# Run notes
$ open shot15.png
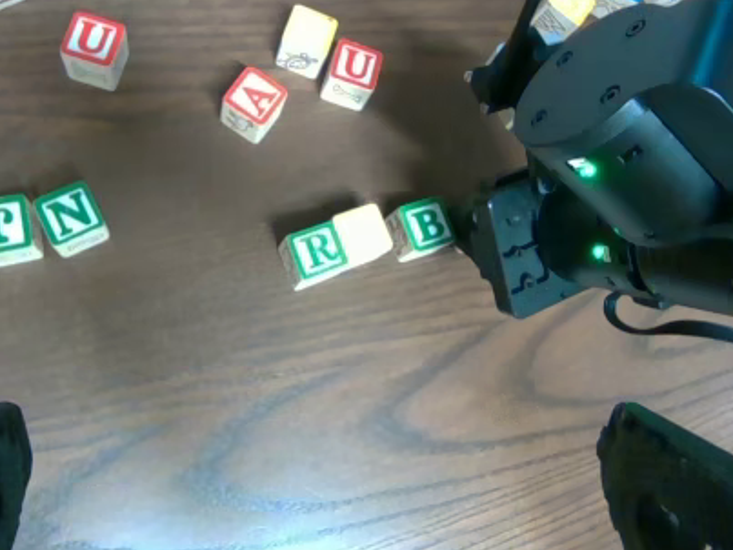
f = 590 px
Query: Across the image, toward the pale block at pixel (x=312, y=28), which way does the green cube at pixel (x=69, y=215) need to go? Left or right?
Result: Right
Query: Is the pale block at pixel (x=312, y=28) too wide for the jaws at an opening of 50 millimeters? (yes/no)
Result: No
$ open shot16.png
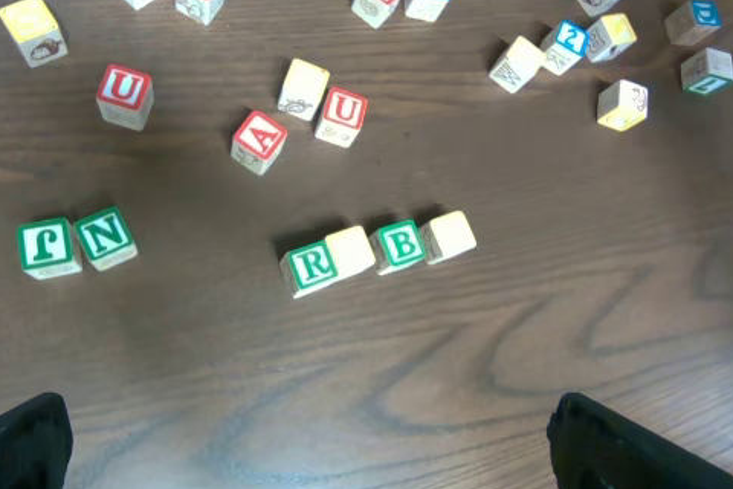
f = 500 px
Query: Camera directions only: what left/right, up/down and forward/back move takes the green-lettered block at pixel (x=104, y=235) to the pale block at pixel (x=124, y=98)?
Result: Right by 3 millimeters, up by 95 millimeters and forward by 25 millimeters
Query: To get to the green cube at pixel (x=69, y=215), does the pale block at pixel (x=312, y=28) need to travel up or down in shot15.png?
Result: Down
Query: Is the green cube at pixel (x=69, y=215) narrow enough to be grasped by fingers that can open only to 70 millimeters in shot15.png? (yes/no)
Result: Yes
